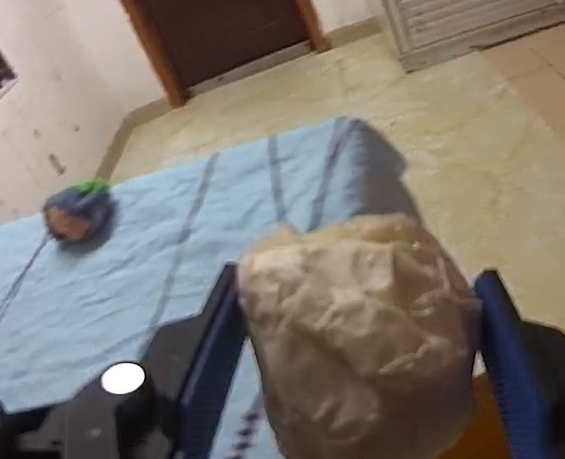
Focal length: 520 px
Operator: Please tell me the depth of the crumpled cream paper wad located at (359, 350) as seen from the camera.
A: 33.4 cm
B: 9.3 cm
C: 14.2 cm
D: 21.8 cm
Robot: B: 9.3 cm
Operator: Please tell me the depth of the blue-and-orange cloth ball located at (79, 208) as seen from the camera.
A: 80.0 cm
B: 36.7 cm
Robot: B: 36.7 cm
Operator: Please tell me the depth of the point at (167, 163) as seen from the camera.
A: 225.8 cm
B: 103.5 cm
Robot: A: 225.8 cm
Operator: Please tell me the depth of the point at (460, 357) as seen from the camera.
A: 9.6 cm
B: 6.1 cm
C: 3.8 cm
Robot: A: 9.6 cm
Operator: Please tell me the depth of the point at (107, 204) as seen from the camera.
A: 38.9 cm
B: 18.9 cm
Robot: A: 38.9 cm
